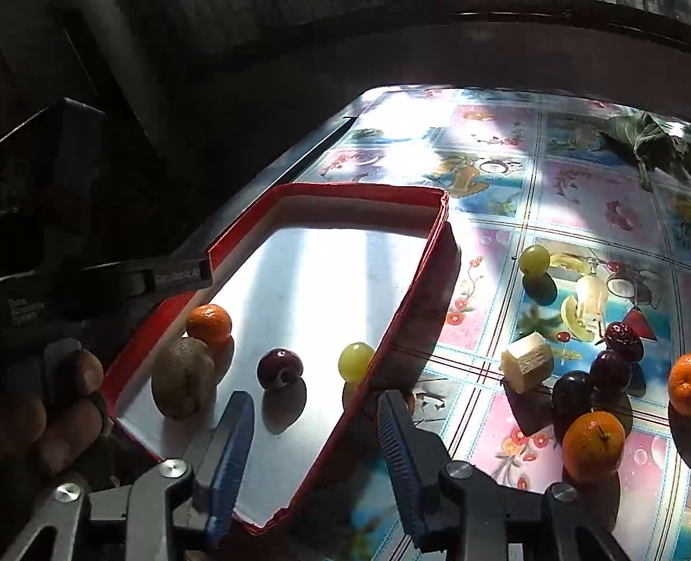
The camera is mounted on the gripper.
1. How far is the spot at pixel [413, 238] away from the spot at pixel [9, 405]? I need it in feet. Digits only.
1.0
2. please estimate depth for the spot at pixel [163, 216]
I need it in feet. Digits only.
5.3
3. What distance is the spot at pixel [91, 101] from the camera at? I need it in feet. Digits only.
4.2
4. From the camera's point of view, is the spot at pixel [145, 192] or the spot at pixel [345, 15] farther away?
spot at pixel [145, 192]
5. hey which is further back, the spot at pixel [9, 405] or the spot at pixel [413, 238]
spot at pixel [413, 238]
6. What's the length of the vector from the spot at pixel [345, 15] to the spot at pixel [91, 101]? I need it in feet. Digits only.
4.1
7. Along the viewing direction, how far away is the spot at pixel [134, 365]? I need it in feet. Digits only.
0.9
